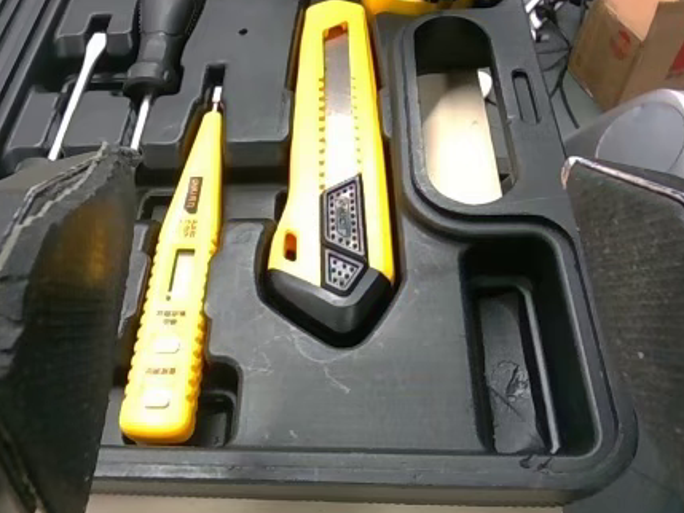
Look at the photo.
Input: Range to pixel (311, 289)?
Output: 17cm
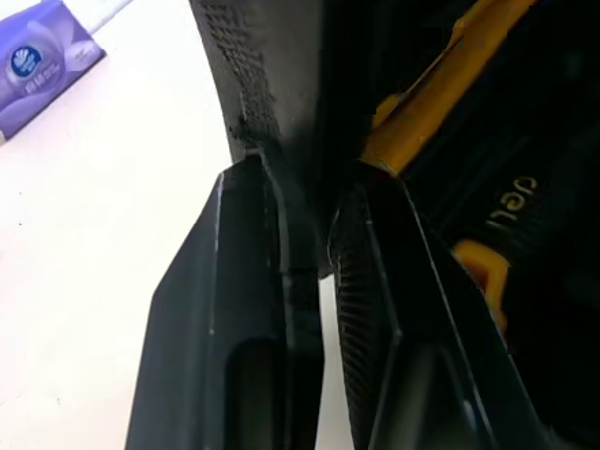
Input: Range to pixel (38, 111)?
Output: 48cm
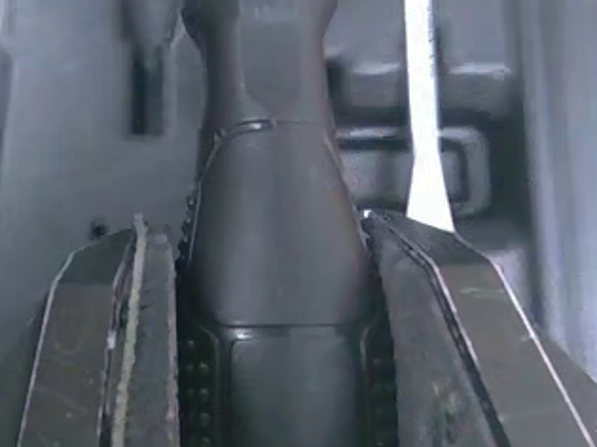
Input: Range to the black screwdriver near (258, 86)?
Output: 9cm
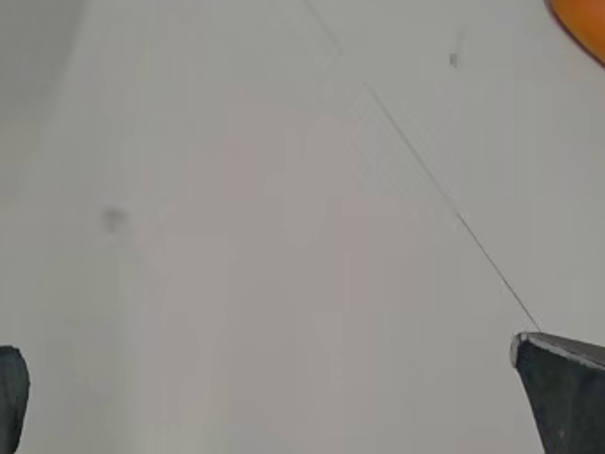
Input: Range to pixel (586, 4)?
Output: 43cm
